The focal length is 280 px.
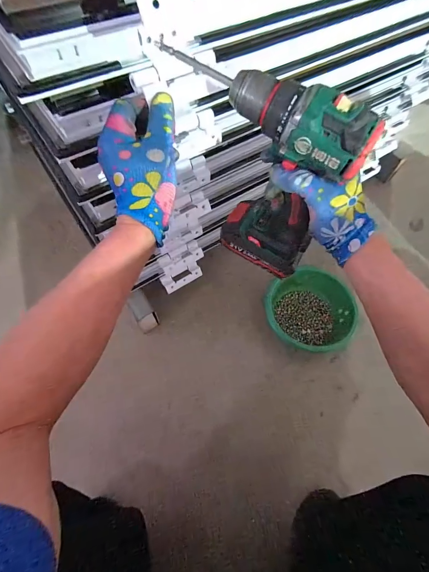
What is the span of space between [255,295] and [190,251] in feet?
0.69

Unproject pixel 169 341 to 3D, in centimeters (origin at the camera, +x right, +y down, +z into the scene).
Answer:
(-11.6, 14.2, 72.8)

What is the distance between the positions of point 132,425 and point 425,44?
1.11m

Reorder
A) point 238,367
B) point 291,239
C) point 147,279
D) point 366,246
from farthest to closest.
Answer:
point 238,367, point 147,279, point 291,239, point 366,246

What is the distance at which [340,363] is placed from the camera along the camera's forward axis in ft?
2.29

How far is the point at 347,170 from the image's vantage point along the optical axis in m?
0.25

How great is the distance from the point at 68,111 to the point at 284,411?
2.302 ft

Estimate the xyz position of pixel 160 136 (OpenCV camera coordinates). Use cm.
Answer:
(-5.2, -14.2, 26.9)

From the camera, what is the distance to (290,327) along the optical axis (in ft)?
2.43

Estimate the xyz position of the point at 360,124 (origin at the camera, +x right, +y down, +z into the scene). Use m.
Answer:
(0.119, -0.131, 0.230)

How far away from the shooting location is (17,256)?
0.80 m

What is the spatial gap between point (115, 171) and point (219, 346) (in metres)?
0.56

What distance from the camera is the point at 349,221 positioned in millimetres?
288

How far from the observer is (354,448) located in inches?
24.97

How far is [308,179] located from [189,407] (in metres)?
0.61

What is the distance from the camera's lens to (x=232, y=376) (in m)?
0.73

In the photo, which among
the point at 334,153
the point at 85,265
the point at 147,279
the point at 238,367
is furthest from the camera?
the point at 238,367

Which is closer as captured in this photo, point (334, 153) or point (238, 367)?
point (334, 153)

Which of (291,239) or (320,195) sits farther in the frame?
(291,239)

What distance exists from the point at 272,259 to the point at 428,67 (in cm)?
66.3

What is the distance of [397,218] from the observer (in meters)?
0.92

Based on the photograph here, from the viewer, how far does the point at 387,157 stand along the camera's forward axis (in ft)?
3.08

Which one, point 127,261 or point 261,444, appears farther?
point 261,444
